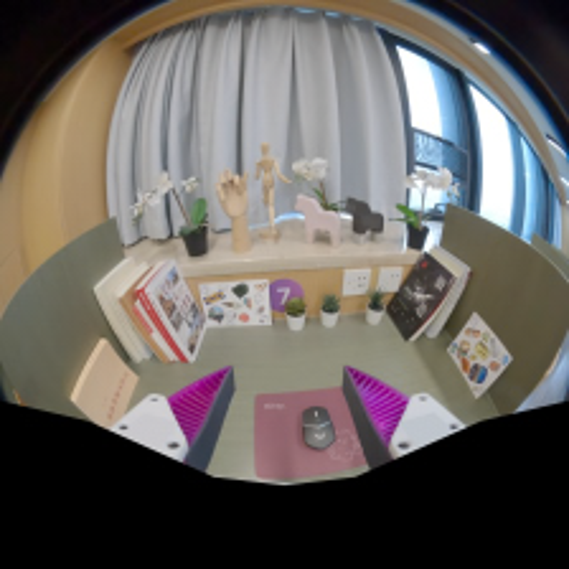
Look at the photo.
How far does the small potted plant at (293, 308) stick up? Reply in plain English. The small potted plant at (293, 308) rises 0.096 m from the table.
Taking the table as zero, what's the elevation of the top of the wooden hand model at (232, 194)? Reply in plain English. Measured up from the table, the highest point of the wooden hand model at (232, 194) is at 0.439 m.
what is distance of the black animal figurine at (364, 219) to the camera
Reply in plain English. Along the camera's viewing axis, the black animal figurine at (364, 219) is 0.656 m out.
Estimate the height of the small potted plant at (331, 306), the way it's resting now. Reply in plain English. The small potted plant at (331, 306) rises 0.093 m from the table.
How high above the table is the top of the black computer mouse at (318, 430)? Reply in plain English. The top of the black computer mouse at (318, 430) is 0.048 m above the table.
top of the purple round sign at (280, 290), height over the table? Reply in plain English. Measured up from the table, the highest point of the purple round sign at (280, 290) is at 0.134 m.
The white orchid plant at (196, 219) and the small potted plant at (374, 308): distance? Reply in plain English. distance from the white orchid plant at (196, 219) to the small potted plant at (374, 308) is roughly 0.624 m
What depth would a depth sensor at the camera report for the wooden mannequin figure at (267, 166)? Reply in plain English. The scene depth at the wooden mannequin figure at (267, 166) is 0.649 m.
